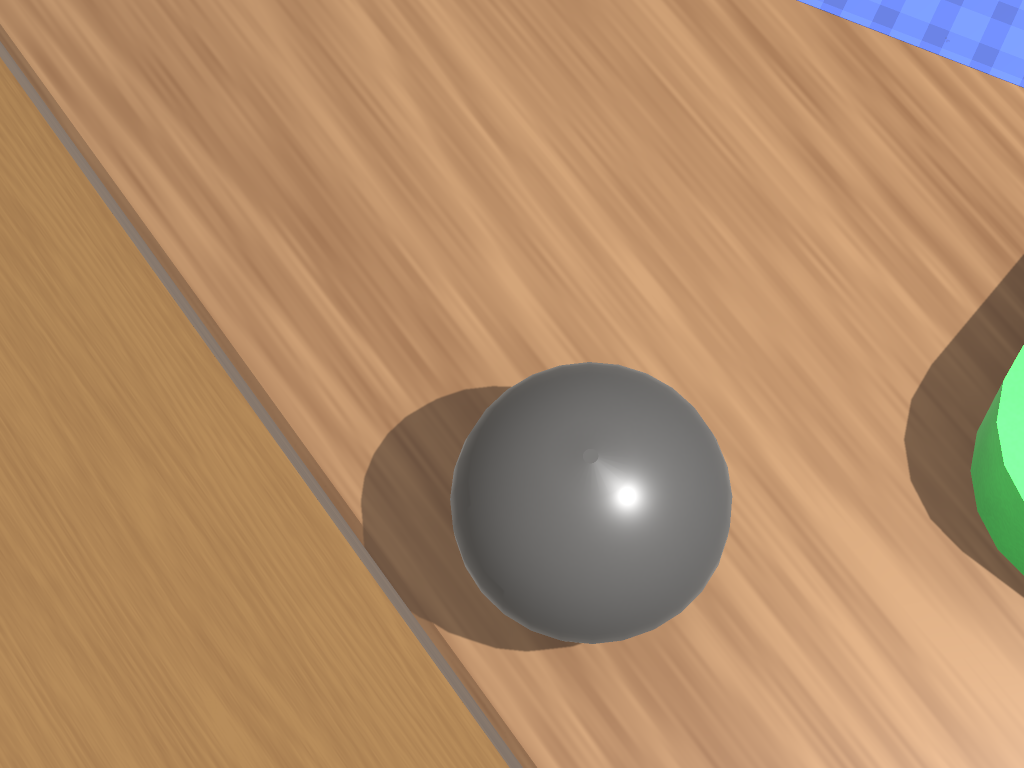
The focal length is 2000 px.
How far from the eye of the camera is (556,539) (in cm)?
33.5

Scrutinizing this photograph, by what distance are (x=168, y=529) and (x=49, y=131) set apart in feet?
0.853

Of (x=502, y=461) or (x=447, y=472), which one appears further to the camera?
(x=447, y=472)

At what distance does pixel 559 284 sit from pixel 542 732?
90mm

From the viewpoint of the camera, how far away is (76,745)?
104.4 centimetres

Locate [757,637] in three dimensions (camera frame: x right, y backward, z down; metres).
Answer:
(0.046, -0.374, 0.047)

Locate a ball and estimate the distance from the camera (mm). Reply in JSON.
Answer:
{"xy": [591, 503], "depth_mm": 334}

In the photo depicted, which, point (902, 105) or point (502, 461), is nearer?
point (502, 461)

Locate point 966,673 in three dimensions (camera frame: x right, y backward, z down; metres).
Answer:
(0.084, -0.370, 0.053)

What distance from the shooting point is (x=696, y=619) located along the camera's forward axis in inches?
14.81

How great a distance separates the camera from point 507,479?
339 millimetres

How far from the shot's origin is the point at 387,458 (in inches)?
15.36

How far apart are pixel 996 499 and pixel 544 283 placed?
9.8cm

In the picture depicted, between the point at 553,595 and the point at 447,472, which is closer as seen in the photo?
the point at 553,595

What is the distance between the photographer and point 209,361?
1.121 meters

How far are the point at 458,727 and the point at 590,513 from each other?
0.725 meters

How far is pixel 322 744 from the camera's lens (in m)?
1.040

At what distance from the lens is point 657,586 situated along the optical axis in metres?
0.340
